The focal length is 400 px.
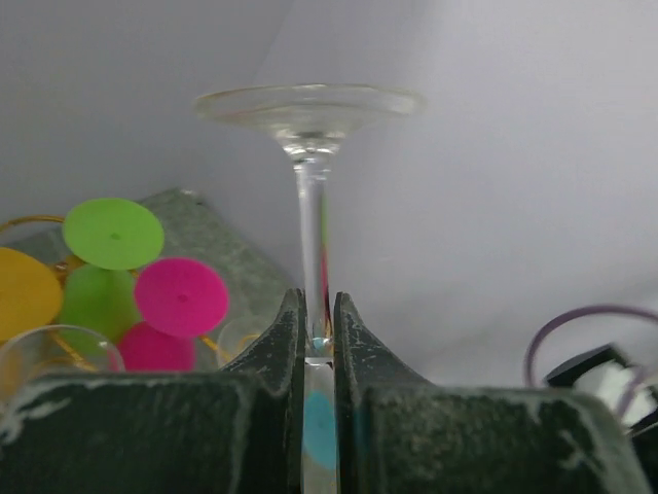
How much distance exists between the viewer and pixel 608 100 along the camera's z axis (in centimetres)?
65.5

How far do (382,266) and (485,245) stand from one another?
0.219 meters

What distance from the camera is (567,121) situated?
26.82 inches

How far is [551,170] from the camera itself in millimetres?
711

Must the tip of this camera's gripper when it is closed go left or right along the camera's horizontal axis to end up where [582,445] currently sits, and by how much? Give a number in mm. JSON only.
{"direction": "right", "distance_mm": 19}

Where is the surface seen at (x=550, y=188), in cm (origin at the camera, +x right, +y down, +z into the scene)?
(40.1, -11.0, 72.0)

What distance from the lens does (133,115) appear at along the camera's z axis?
65.1 centimetres

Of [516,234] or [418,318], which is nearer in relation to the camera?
[516,234]

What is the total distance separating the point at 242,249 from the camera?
3.126ft

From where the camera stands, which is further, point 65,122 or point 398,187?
point 398,187

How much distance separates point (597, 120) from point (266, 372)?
0.783 metres

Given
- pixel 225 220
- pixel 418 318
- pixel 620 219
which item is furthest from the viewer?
pixel 225 220

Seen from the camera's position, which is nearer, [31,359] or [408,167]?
[31,359]

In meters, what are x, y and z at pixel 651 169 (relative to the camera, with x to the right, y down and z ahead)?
(0.537, -0.134, 0.661)

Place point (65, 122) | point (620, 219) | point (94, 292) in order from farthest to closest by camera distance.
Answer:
point (620, 219) > point (65, 122) > point (94, 292)

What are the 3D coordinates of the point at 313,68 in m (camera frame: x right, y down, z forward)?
(-0.030, -0.363, 0.803)

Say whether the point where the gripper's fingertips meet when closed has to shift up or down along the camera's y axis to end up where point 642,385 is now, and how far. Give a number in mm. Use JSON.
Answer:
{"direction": "down", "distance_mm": 135}

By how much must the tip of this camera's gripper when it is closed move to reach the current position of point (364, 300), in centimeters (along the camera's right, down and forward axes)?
(8.4, 9.8, 79.3)

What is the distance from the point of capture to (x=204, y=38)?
2.138 ft

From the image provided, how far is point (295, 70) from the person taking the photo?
2.687ft

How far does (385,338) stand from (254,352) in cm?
89.4

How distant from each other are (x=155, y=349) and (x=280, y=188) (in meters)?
0.610

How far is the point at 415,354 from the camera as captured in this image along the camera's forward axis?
3.085ft

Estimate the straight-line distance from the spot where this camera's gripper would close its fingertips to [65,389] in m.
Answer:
0.116

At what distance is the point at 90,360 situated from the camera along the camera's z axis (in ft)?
0.868

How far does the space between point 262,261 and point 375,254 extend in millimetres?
270

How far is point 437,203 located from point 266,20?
474mm
